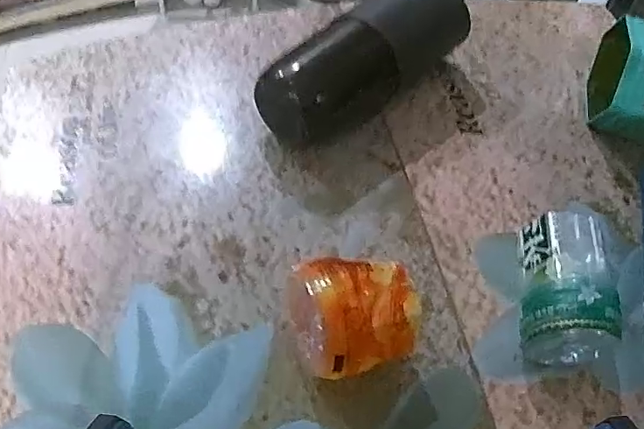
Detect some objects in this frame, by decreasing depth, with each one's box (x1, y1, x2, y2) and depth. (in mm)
clear green plastic container: [519, 211, 622, 368]; 284 mm
orange snack bag: [286, 257, 421, 379]; 265 mm

